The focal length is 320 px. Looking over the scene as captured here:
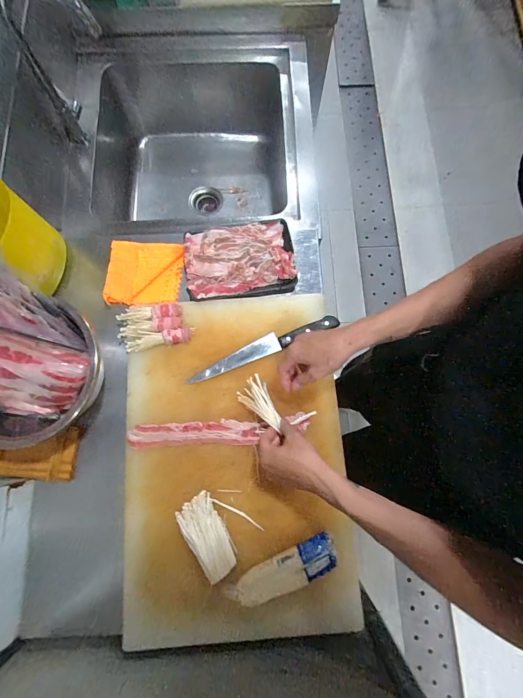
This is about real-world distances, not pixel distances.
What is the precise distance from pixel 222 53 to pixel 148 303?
30.06 inches

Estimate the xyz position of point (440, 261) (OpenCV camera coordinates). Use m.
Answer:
(0.869, -0.428, 1.560)

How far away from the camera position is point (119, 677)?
0.481m

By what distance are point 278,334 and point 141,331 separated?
0.866 ft

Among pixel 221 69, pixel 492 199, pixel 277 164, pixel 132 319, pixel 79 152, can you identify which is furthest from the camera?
pixel 492 199

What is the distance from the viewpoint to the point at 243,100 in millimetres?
1036

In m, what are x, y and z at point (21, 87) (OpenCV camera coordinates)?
(-0.521, -0.567, 0.696)

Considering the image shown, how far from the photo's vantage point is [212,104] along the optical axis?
1.066 m

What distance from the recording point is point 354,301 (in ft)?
5.206

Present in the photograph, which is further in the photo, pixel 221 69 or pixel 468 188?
pixel 468 188

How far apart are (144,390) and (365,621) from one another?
0.553 meters

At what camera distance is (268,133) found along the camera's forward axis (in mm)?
1081

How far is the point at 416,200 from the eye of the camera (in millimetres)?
1585

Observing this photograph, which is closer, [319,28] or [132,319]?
[132,319]

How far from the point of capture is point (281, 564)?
0.523m

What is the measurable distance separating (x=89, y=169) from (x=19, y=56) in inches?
9.03

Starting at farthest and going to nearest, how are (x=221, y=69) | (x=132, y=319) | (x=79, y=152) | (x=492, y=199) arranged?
(x=492, y=199) > (x=221, y=69) > (x=79, y=152) > (x=132, y=319)

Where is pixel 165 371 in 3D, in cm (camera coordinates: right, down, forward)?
(-18.4, 4.3, 61.2)

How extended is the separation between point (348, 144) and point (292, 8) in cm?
85.7

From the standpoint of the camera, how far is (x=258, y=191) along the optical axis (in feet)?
3.556

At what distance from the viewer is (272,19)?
85.6cm

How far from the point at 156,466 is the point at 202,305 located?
0.313m
